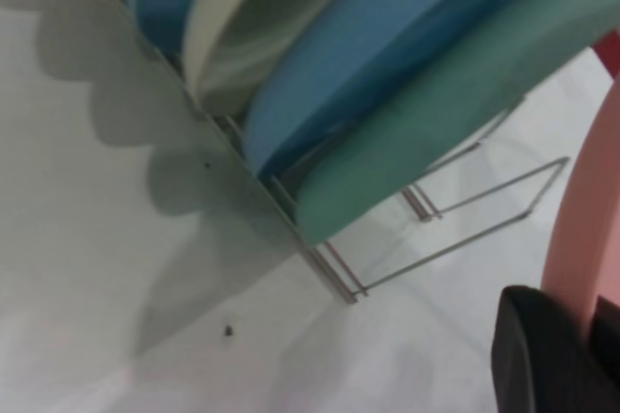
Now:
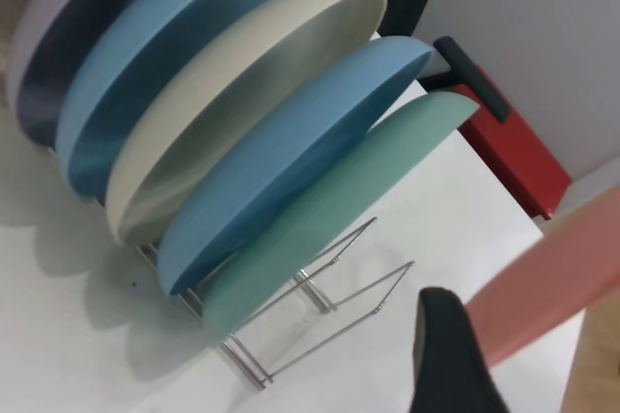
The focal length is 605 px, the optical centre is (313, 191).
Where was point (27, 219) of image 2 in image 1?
[80, 72]
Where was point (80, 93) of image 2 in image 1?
out of view
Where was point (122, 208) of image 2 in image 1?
[201, 53]
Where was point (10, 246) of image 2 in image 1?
[59, 103]
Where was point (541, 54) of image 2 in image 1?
out of view
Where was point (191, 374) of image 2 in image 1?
[273, 279]
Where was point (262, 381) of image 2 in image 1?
[354, 294]
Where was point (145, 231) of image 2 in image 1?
[224, 100]
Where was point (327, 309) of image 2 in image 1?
[430, 216]
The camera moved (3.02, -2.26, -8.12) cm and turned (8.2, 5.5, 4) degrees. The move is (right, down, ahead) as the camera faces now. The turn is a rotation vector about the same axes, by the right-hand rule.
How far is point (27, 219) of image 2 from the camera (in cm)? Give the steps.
Same point in image 1: (80, 72)
Lens distortion: small
Corrected for the turn = (80, 72) rotated by (-8.2, -5.5, -4) degrees = (10, 176)
Shift in y = 176 - 219 = -43 px
Pixels from centre = 176 - 191 = -15 px
Depth = (focal length × move down - pixels from centre × move ahead) / shift = (605 × (-2.26) - (-15) × (-8.12)) / (-43) = (-1367.3 - 121.8) / (-43) = -1489.1 / (-43) = 34.6 cm
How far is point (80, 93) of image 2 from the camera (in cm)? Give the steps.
Same point in image 1: out of view, so can't triangulate
Depth ≈ 28.2 cm
